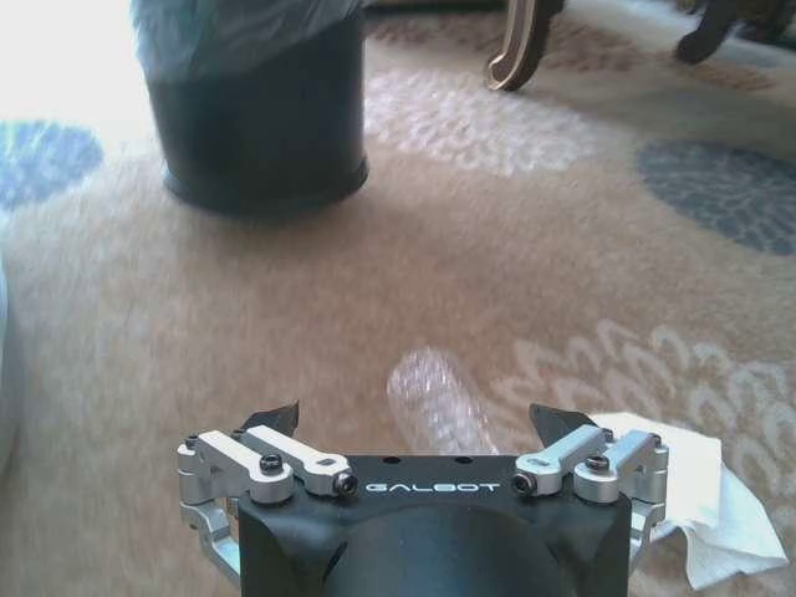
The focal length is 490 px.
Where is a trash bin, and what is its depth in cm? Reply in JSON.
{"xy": [255, 80], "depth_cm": 40.2}
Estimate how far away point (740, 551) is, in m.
0.314
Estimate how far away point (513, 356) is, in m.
0.432
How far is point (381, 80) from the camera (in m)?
0.920
